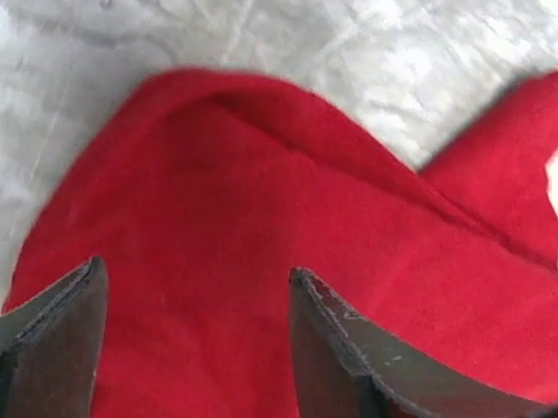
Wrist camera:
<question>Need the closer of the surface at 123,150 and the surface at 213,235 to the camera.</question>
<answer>The surface at 123,150.</answer>
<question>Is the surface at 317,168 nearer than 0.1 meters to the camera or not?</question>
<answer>No.</answer>
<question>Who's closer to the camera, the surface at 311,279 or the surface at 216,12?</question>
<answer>The surface at 311,279.</answer>
